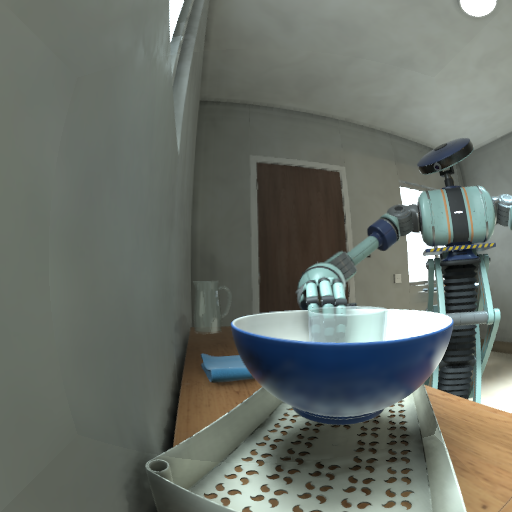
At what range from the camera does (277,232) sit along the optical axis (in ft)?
6.761

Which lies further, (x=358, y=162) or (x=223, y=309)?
(x=358, y=162)

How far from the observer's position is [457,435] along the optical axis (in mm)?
195

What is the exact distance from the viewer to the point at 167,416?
0.321m

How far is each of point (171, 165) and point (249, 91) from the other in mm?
1945

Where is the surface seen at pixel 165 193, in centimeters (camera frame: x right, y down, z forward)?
(-14.4, -9.9, 39.4)

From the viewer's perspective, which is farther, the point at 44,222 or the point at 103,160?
the point at 103,160

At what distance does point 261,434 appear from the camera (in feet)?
0.913

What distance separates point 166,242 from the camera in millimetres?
431

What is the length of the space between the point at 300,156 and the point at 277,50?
943 mm

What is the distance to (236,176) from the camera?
2.023 metres

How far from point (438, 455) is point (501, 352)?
11.596ft

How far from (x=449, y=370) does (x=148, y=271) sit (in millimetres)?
1057

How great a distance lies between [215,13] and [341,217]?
1.869 meters

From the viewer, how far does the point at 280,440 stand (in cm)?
26.5

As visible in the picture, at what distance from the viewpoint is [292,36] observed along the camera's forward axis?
133.2 cm

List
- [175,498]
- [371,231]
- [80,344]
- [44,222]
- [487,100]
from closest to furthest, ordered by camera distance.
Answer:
[44,222] → [80,344] → [175,498] → [371,231] → [487,100]

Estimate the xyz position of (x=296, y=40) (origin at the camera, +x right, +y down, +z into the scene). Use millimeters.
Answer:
(277, -1472, 1367)

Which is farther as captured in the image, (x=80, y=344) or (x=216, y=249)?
(x=216, y=249)

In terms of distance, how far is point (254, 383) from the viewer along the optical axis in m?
0.470

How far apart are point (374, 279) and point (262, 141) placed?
1.560 metres

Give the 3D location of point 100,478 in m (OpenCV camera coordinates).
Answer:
(-0.075, 0.107, 0.078)

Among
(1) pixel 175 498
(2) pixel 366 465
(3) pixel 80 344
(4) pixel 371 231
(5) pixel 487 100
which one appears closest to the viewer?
(3) pixel 80 344
